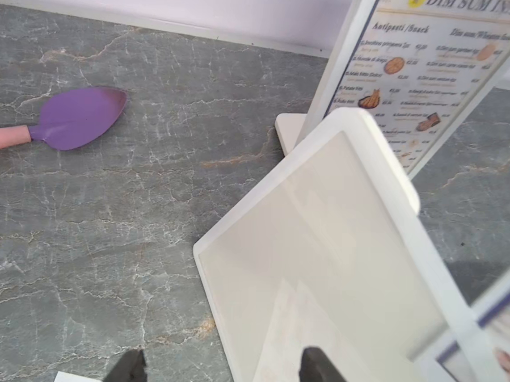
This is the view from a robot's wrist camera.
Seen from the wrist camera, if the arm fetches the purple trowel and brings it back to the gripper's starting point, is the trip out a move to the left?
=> yes
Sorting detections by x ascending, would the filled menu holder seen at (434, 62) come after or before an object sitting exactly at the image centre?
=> after
